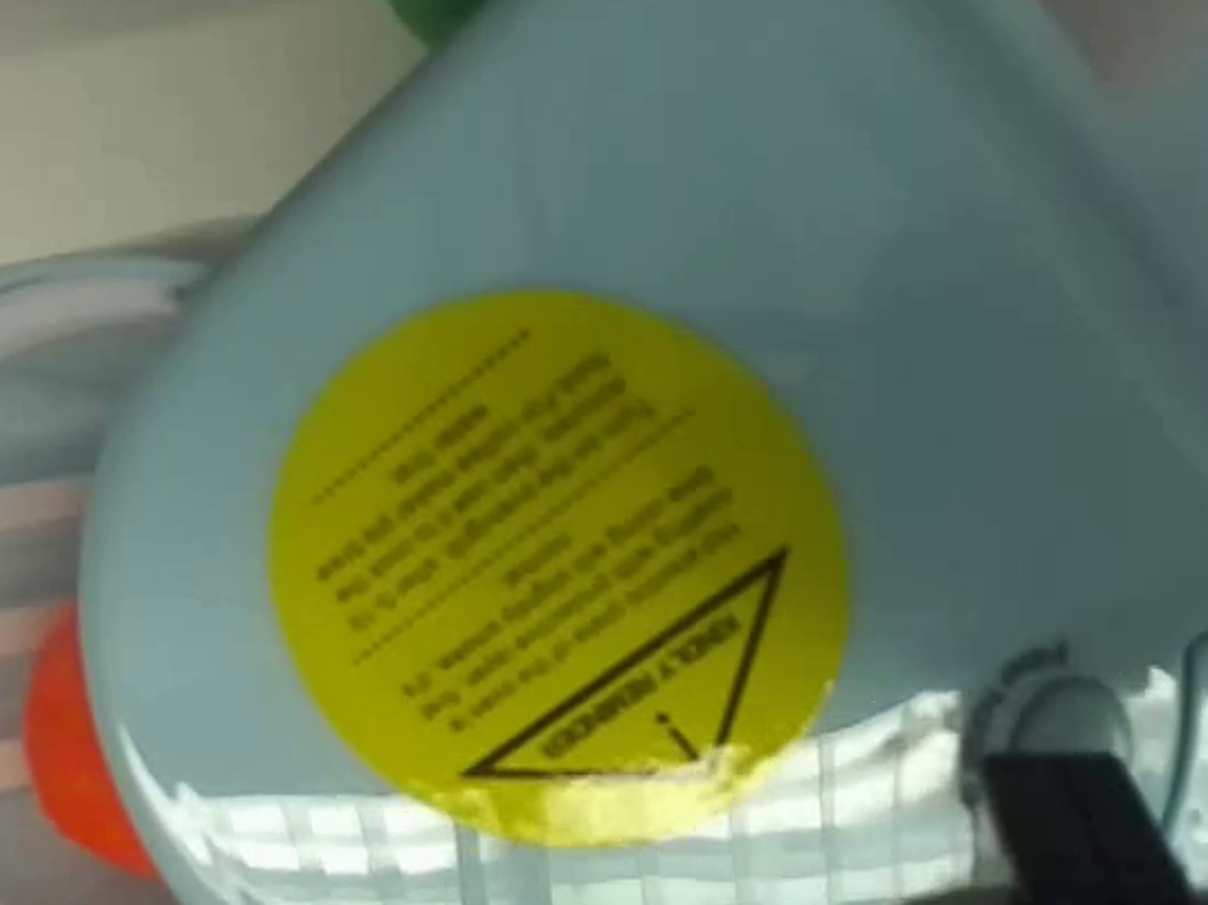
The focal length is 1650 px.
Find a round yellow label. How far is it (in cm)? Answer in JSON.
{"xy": [557, 522], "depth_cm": 17.8}
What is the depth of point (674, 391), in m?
0.17
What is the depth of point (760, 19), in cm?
15.8
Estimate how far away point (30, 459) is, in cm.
21.9
